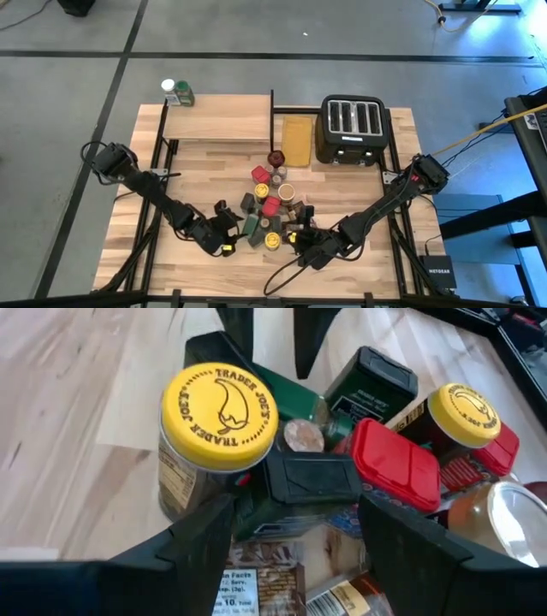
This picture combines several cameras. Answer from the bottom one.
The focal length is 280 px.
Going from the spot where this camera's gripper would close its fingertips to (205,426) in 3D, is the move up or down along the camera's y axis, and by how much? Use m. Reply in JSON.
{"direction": "up", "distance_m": 0.032}

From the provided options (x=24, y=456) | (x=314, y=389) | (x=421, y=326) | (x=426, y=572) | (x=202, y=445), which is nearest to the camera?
(x=426, y=572)

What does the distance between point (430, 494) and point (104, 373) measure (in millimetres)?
257

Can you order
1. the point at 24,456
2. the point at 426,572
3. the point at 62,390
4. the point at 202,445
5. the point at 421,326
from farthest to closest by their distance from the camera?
1. the point at 421,326
2. the point at 62,390
3. the point at 24,456
4. the point at 202,445
5. the point at 426,572

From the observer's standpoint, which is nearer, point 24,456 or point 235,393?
point 235,393

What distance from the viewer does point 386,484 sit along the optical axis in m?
0.166

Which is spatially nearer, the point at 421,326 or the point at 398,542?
the point at 398,542

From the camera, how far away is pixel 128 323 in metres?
0.257

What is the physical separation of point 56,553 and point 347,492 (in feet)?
0.553

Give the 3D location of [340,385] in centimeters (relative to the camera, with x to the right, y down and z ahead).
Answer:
(5.7, -6.3, 23.2)

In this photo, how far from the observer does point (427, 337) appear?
0.467 meters

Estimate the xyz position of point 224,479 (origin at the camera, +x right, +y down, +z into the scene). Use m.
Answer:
(-0.022, 0.008, 0.125)

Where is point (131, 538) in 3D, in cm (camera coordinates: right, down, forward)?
(-9.0, 4.9, 17.5)

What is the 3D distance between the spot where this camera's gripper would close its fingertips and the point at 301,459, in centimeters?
4.4

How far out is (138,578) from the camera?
46 millimetres

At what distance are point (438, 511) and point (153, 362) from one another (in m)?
0.252

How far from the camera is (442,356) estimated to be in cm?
45.5

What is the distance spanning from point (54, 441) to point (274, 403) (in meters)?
0.161

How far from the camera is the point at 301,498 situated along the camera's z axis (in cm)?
13.9

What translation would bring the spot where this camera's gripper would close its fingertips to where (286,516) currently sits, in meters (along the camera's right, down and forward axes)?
(-0.003, 0.012, 0.042)

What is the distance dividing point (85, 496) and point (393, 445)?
201mm

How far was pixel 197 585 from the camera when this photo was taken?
0.234 ft

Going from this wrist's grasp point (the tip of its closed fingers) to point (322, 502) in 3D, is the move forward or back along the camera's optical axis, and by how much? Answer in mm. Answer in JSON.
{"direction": "forward", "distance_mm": 35}

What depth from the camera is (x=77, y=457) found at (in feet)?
0.610

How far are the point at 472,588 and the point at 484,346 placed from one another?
0.661m

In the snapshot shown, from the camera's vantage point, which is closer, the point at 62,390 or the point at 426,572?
the point at 426,572

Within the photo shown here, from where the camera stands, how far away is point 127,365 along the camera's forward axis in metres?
0.235
